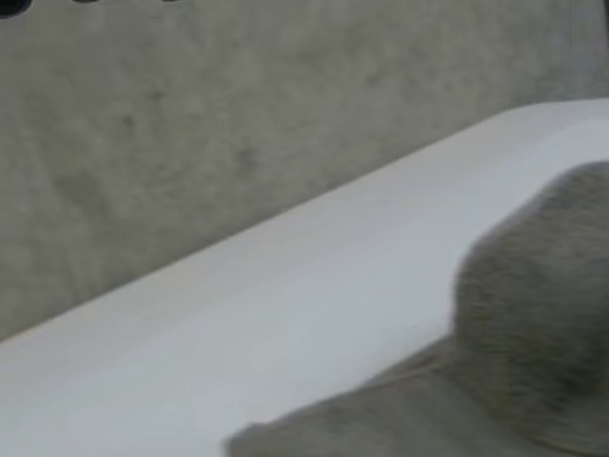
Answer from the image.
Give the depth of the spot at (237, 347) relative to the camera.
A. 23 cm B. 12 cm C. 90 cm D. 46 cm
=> D.
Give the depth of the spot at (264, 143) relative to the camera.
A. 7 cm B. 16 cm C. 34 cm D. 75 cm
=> D.
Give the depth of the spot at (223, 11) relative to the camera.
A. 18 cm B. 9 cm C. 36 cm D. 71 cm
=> D.
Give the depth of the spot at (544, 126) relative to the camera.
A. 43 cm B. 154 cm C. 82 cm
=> C.
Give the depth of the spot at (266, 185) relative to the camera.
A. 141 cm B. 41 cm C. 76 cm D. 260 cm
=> C.
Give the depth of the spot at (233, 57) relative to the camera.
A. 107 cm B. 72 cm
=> B.
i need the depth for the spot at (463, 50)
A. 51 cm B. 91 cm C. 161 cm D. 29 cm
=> B.
